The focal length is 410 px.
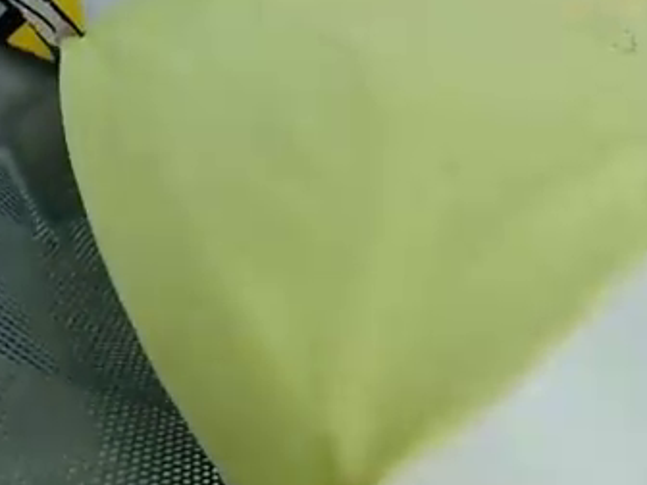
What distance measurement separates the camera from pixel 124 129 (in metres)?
0.189

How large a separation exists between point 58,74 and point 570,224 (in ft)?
1.119

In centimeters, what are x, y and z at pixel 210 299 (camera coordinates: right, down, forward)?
(-4.0, 1.9, 14.0)

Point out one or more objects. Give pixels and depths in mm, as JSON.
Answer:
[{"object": "yellow garment", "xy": [370, 176], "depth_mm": 153}]

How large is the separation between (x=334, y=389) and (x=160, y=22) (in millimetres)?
259

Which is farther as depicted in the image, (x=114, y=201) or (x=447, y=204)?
(x=114, y=201)

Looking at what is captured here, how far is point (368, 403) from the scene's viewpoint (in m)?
0.118

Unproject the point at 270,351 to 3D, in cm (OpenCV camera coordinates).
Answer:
(-1.8, 3.5, 12.9)

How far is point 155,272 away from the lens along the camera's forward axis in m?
0.149

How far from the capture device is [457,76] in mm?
168

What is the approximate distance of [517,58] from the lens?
0.170 meters

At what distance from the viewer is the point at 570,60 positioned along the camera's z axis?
0.167 metres

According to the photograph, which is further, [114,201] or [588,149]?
[114,201]

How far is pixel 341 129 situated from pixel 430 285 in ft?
0.246

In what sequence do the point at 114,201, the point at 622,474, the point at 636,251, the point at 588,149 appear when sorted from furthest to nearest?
the point at 114,201 > the point at 588,149 > the point at 636,251 > the point at 622,474

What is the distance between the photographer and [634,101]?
0.501 feet

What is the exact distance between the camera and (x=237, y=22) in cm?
21.6

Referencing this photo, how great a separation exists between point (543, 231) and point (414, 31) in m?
0.119
